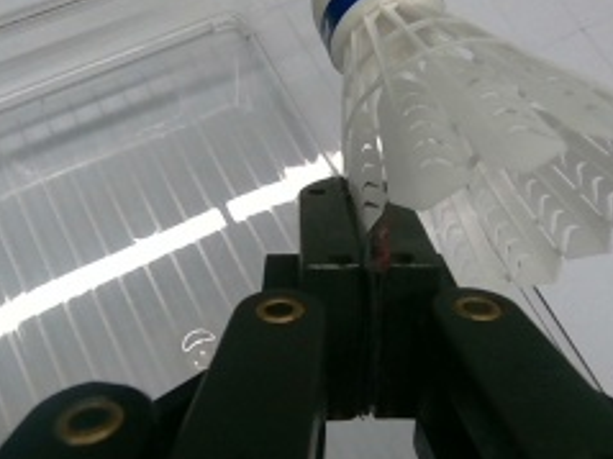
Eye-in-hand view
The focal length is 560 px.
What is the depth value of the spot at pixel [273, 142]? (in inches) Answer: 8.9
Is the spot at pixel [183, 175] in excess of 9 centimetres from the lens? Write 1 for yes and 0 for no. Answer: 1
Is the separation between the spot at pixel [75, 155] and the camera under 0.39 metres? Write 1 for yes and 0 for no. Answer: 1
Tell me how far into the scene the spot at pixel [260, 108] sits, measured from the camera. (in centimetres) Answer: 23.1
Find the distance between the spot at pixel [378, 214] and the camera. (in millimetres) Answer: 101
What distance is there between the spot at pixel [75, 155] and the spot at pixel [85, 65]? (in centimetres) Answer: 4.1
